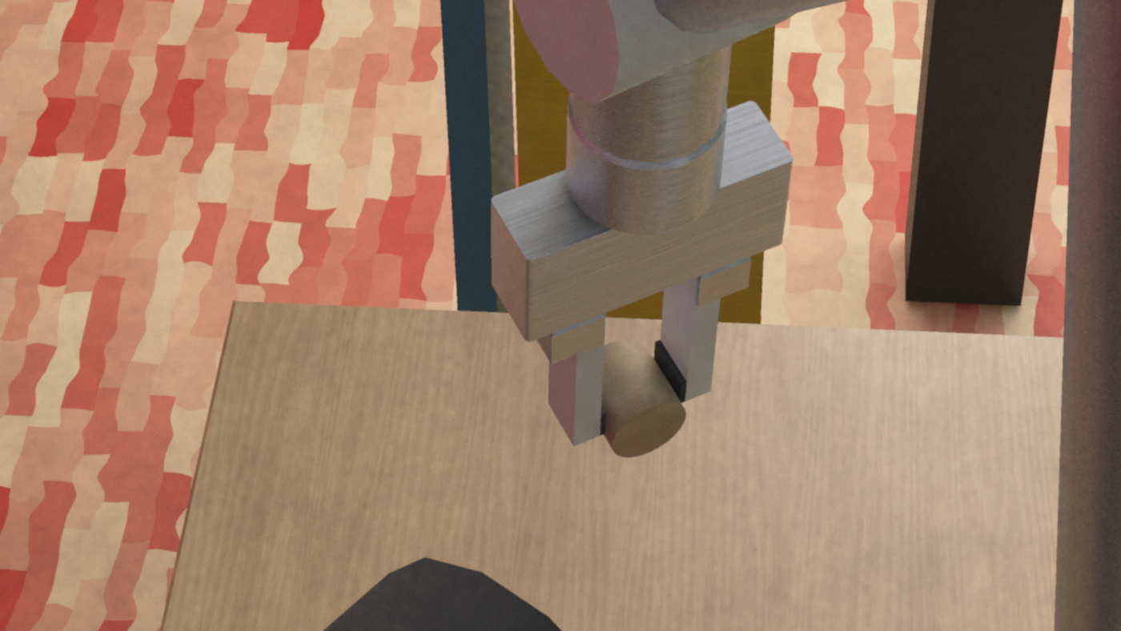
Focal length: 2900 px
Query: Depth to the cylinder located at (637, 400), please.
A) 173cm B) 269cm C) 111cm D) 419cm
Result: C
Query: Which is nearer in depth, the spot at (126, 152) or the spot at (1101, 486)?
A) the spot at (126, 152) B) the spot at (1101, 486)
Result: B
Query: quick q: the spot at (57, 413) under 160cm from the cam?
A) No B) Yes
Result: A
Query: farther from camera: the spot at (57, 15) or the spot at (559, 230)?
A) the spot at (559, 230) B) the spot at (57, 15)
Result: B
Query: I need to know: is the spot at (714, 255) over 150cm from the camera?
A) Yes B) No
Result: B
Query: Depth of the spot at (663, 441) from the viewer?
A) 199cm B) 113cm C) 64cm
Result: B
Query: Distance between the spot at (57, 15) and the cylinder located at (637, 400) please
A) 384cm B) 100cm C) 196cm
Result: C
